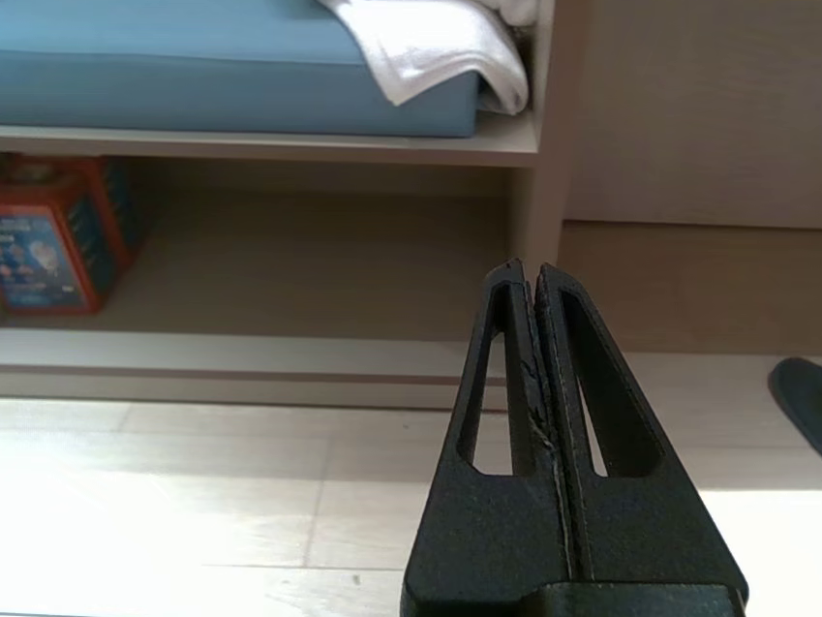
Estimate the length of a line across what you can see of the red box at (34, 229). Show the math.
Real span ≈ 19.7 cm
Opposite edges: (16, 184), (69, 312)
Span in pixels = sqrt((69 - 16)^2 + (312 - 184)^2) = 139 px
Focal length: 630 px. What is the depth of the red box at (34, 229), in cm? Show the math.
Distance = focal length * real span / span in pixels = 630 * 19.7 / 139 = 89.3 cm
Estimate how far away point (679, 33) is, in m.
1.09
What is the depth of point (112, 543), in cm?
76.4
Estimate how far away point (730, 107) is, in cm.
117.7
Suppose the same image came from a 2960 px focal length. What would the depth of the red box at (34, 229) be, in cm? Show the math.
Distance = focal length * real span / span in pixels = 2960 * 19.7 / 139 = 419.5 cm
